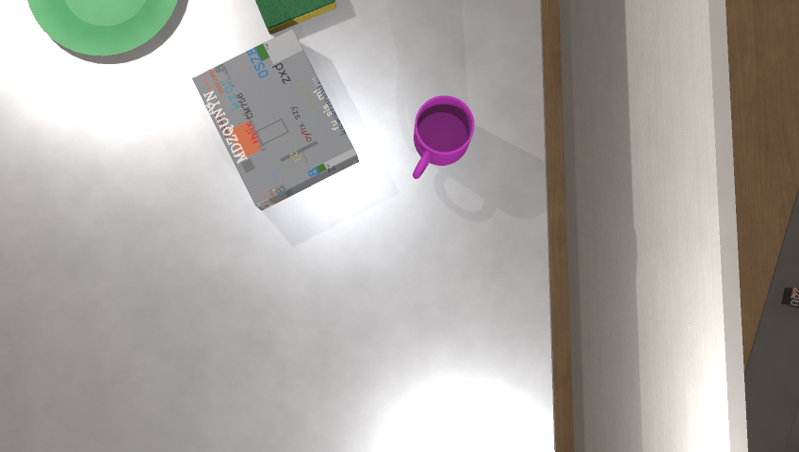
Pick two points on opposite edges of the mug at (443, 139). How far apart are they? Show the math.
Physical span ≈ 9.5 cm
Edge pixels: (443, 164), (445, 95)
Apparent span = √((445 - 443)² + (164 - 95)²) = 69 px
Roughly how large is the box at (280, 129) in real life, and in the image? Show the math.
Physical span ≈ 20.4 cm
Edge pixels: (243, 54), (309, 186)
Apparent span = √((309 - 243)² + (186 - 54)²) = 148 px
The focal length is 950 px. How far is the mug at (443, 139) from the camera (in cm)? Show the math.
Distance from the camera = focal length × physical span / apparent span = 950 × 9.5 / 69 = 130.8 cm
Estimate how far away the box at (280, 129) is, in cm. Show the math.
Distance from the camera = focal length × physical span / apparent span = 950 × 20.4 / 148 = 130.9 cm
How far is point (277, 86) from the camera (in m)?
1.311
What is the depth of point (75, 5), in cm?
138.0
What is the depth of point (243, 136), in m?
1.305
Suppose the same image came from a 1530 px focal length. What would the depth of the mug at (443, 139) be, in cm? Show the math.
Distance from the camera = focal length × physical span / apparent span = 1530 × 9.5 / 69 = 210.7 cm
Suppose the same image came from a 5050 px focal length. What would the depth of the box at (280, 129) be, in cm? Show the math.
Distance from the camera = focal length × physical span / apparent span = 5050 × 20.4 / 148 = 696.1 cm
